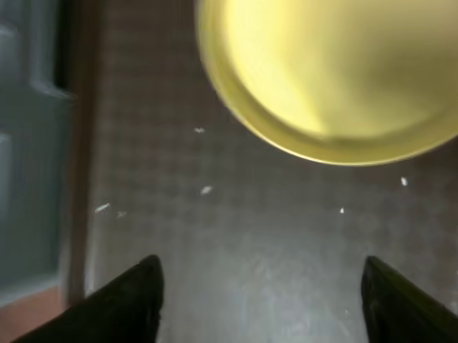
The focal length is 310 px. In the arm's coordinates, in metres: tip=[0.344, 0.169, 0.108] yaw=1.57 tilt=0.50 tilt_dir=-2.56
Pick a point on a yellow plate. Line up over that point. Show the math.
Yellow plate: pixel (355, 79)
Spot straight below the gripper: (308, 220)
Error right in the image: about 0.029 m
Error up in the image: about 0.089 m
Image right, in the arm's axes = (cos(yaw), sin(yaw)) = (cos(1.57), sin(1.57)) = (0.001, 1.000)
Image up, in the arm's axes = (-sin(yaw), cos(yaw)) = (-1.000, 0.001)
Move = error right * image right + error up * image up = 0.029 * (0.001, 1.000) + 0.089 * (-1.000, 0.001) = (-0.089, 0.029) m
Goal = tip + move = (0.344, 0.169) + (-0.089, 0.029) = (0.255, 0.198) m
Length of the move = sqrt((-0.089)^2 + 0.029^2) = 0.094 m
Lined up before moving (within 0.02 m)? 0.094 >= 0.02, so no
